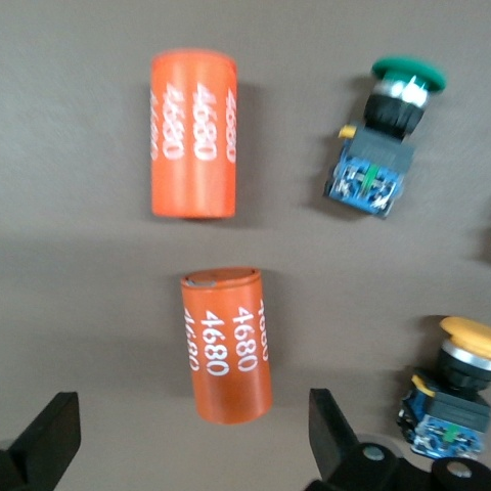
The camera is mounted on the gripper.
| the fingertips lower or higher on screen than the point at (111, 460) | Higher. |
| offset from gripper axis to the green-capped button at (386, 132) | Right: 0.096m, then up: 0.119m. |
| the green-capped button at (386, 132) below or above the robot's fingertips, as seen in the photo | Above. |
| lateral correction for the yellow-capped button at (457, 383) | Right. |
